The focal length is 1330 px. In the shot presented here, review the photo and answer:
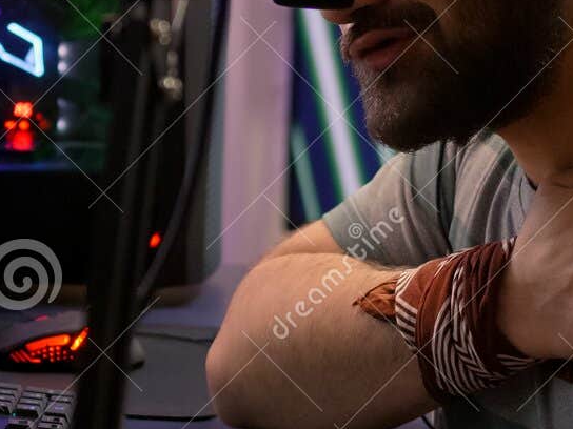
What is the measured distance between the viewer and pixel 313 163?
215cm

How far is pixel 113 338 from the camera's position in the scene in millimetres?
483

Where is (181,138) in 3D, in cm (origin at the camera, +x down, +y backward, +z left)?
(-3, -60, 5)

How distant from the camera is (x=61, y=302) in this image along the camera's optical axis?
1586mm

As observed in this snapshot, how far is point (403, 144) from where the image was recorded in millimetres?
1111

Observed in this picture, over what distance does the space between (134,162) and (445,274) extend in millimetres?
738

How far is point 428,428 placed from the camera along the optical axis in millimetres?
1255

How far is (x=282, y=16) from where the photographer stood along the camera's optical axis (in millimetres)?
2104

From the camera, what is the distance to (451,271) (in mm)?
1164

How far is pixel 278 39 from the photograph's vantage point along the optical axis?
83.0 inches

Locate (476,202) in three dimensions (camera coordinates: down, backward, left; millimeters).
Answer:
(-12, -1284, -179)

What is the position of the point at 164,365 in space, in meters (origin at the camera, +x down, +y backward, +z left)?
(0.15, -1.36, 0.12)

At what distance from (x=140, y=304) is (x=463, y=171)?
864 mm

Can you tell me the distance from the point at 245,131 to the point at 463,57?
1.11 meters

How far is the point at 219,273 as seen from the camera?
5.69 feet

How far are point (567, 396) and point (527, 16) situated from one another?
30 cm

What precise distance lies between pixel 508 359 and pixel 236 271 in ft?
2.32

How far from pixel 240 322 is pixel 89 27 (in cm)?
47
